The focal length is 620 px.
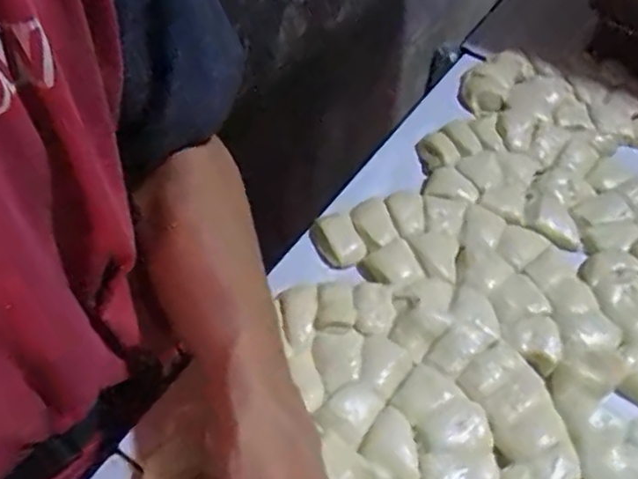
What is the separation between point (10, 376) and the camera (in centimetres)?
32.4

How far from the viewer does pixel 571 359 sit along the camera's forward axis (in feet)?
1.38

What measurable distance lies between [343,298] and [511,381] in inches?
4.97

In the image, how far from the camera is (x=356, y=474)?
1.201 feet

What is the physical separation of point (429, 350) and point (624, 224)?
20.5 cm

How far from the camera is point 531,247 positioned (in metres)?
0.48

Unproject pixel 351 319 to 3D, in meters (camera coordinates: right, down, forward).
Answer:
(0.023, 0.055, 0.429)

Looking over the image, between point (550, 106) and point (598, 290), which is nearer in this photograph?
point (598, 290)

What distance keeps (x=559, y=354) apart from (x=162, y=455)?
26.8cm

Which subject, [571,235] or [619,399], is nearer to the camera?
[619,399]

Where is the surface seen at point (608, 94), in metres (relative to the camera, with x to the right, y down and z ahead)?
(0.280, -0.140, 0.594)

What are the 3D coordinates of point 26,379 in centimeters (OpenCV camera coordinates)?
(-15.5, 7.4, 33.6)

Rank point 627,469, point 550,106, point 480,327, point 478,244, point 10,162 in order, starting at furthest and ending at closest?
1. point 550,106
2. point 478,244
3. point 480,327
4. point 627,469
5. point 10,162

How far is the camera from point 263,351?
12.70 inches

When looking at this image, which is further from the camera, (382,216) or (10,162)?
(382,216)

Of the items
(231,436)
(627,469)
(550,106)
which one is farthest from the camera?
(550,106)

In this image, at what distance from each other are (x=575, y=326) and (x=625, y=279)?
6.2 centimetres

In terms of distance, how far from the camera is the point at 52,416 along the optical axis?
367mm

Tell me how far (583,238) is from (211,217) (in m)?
0.30

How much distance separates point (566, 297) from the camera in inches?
17.88

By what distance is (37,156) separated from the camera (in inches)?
10.71

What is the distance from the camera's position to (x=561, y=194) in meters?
0.52

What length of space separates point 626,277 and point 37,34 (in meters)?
0.42
